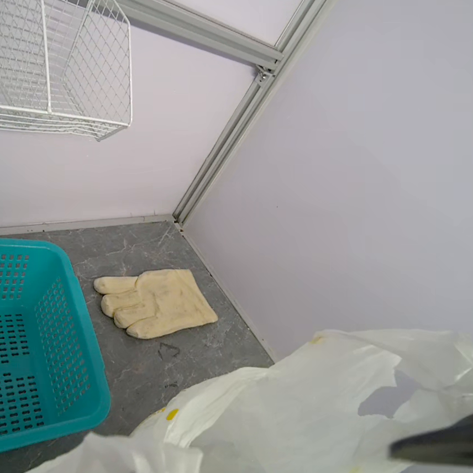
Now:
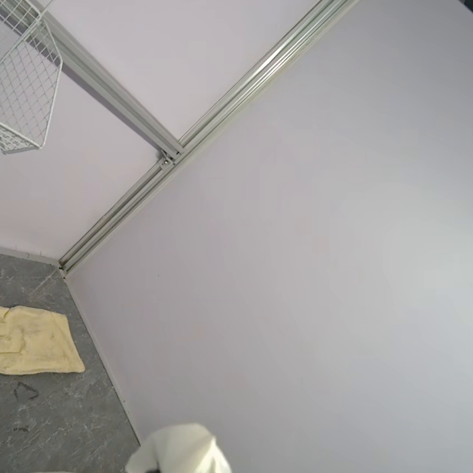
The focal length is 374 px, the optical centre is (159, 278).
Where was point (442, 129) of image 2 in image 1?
out of view
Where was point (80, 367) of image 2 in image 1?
[213, 317]
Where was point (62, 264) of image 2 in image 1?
[177, 218]
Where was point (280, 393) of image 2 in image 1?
[447, 312]
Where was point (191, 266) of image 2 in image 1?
[313, 187]
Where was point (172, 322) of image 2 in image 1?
[301, 253]
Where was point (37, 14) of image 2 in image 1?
out of view
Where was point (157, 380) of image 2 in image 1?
[294, 315]
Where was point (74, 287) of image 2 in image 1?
[192, 238]
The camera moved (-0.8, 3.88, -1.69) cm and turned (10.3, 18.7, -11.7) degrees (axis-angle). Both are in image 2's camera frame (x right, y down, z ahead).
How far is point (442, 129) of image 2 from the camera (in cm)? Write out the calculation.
Same point in image 1: out of view, so can't triangulate
Depth ≈ 66.4 cm
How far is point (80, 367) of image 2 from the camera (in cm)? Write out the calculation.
Same point in image 1: (213, 317)
Lens distortion: small, but non-square pixels can throw off triangulation
Depth ≈ 75.9 cm
